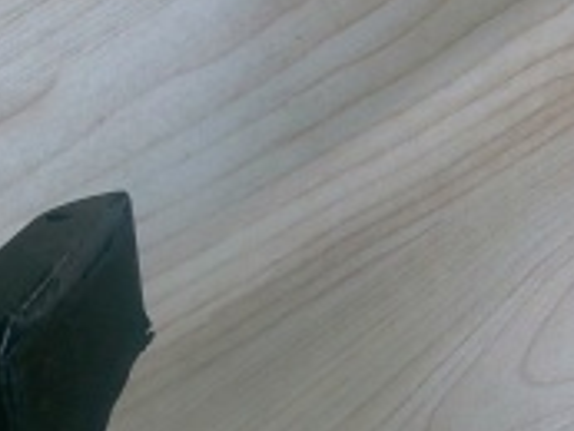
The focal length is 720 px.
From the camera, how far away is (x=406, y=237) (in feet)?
0.590

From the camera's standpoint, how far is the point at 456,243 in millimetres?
179

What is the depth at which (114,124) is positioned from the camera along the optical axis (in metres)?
0.190

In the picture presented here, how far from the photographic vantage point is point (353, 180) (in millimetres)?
183

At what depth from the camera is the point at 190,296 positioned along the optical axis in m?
0.182

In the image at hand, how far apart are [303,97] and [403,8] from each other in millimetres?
35

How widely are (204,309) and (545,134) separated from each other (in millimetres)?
98

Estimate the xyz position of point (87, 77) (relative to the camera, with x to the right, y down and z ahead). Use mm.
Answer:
(-50, -35, 192)

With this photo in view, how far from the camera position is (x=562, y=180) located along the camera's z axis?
17.9 centimetres

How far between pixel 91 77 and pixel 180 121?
26 millimetres

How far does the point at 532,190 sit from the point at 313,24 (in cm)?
7.1

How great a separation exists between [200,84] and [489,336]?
0.319 ft

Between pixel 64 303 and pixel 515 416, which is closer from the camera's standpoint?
pixel 64 303

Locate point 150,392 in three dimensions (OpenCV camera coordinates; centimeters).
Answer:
(-3.3, 4.4, 17.9)

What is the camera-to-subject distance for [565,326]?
6.83 inches

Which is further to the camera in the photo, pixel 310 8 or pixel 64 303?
pixel 310 8

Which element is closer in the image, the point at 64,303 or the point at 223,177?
the point at 64,303

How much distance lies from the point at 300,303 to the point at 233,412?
31 millimetres

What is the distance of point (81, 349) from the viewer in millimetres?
87

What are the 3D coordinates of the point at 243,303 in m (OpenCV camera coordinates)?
(-0.010, 0.022, 0.181)

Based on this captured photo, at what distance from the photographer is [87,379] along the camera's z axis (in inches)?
3.48
